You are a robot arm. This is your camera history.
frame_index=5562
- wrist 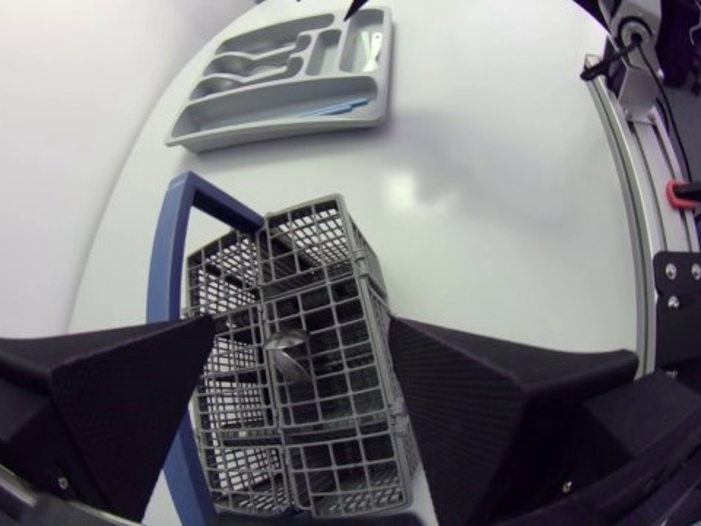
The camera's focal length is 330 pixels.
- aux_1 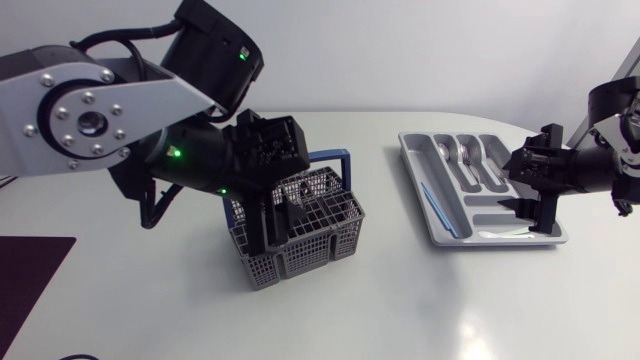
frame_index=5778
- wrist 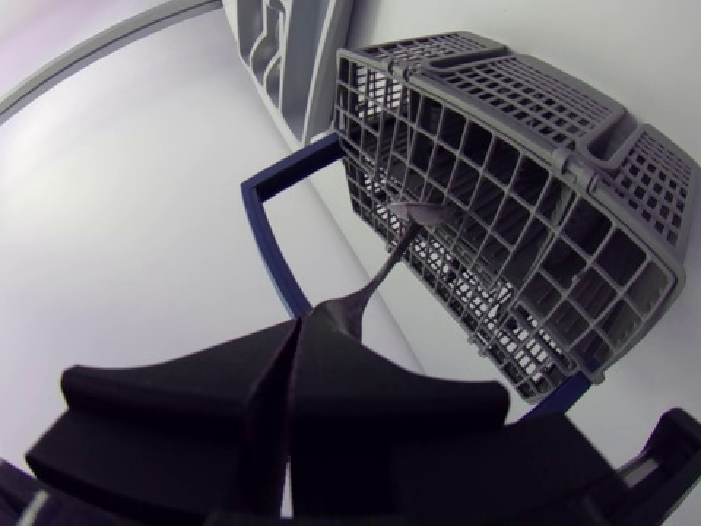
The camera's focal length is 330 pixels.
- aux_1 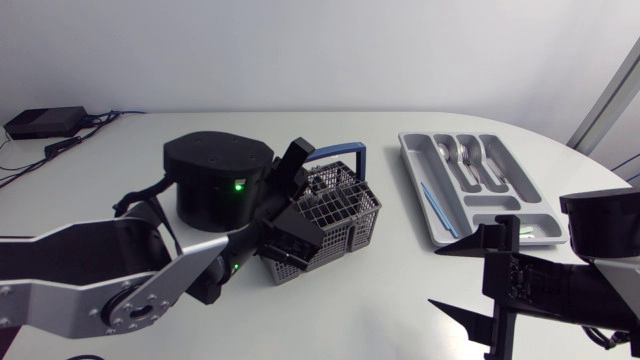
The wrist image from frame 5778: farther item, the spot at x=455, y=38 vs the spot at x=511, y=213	The spot at x=455, y=38
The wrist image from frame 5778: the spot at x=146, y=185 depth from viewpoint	70.8 cm
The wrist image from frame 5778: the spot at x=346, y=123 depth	20.0 cm
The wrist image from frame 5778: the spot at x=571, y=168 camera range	9.5 cm
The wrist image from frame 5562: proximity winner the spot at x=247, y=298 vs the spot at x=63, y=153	The spot at x=247, y=298
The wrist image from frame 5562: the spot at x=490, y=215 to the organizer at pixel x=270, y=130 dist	29.3 cm
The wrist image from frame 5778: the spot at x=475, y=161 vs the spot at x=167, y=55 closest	The spot at x=475, y=161
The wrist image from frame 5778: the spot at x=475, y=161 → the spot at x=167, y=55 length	112.4 cm
